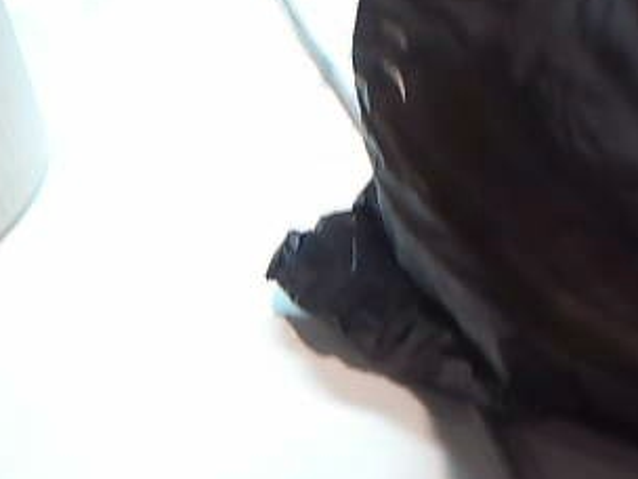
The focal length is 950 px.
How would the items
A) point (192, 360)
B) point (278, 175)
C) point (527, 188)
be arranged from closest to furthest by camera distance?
point (527, 188), point (192, 360), point (278, 175)

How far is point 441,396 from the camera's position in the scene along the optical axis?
34.7 centimetres

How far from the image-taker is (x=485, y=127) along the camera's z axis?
24.5cm

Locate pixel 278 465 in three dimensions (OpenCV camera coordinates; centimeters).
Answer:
(-1.4, 7.9, 33.7)

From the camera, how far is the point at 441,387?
33.8cm

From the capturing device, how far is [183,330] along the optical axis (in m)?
0.392

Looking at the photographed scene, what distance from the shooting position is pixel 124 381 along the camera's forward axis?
1.233 feet

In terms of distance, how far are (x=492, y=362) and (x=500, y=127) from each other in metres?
0.078

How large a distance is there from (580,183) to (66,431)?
0.733 feet

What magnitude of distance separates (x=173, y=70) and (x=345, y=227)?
8.85 inches

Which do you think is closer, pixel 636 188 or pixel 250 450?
pixel 636 188

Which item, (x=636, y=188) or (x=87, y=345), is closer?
(x=636, y=188)

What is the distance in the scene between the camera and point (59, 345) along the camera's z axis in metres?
0.395

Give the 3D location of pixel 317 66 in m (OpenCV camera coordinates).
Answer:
(-0.001, -0.095, 0.522)

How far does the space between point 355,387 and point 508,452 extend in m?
0.062

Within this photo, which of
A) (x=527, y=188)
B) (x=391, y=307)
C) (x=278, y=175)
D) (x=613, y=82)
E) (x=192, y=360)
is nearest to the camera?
(x=613, y=82)

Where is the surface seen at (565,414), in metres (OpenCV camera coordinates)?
(0.078, 0.055, 0.305)

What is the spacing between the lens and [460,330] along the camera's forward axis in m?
0.305

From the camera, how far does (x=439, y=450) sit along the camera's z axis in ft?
1.090

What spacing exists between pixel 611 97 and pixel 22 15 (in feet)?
1.664

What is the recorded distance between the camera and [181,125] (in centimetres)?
50.2

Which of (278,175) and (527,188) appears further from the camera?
(278,175)

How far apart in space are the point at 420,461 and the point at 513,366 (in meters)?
0.069
